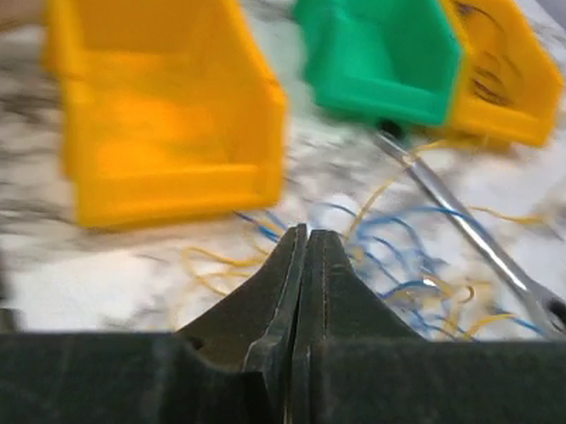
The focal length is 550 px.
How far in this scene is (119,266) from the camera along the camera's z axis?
320 millimetres

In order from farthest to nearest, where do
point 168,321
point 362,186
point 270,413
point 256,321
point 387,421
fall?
point 362,186 > point 168,321 > point 256,321 > point 270,413 > point 387,421

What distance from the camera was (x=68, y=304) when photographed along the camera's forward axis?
0.298 meters

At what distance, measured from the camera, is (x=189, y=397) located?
1.55 inches

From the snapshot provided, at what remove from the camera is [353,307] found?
89 millimetres

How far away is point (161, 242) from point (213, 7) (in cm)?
17.4

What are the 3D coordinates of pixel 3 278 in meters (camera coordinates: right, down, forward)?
(-0.132, 0.031, 0.278)

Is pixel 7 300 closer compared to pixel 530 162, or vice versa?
pixel 7 300

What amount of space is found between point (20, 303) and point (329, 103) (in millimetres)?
256

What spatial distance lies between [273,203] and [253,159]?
0.032m

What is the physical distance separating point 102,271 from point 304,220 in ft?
0.446

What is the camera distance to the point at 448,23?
472 millimetres

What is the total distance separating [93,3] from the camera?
37.7 cm

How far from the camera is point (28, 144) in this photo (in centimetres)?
34.7

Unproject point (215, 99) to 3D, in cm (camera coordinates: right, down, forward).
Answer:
(-4.9, -8.3, 40.7)

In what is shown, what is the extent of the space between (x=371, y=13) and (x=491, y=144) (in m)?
0.185

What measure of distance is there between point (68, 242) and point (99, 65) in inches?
5.84

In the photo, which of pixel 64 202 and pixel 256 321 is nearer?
pixel 256 321

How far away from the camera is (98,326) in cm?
29.7

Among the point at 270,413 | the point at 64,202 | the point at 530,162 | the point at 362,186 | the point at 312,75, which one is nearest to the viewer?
the point at 270,413

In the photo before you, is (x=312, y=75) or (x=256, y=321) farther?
(x=312, y=75)

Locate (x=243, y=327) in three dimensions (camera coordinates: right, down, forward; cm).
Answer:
(-0.6, 1.7, 8.2)

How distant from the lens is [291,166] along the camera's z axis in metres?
0.412
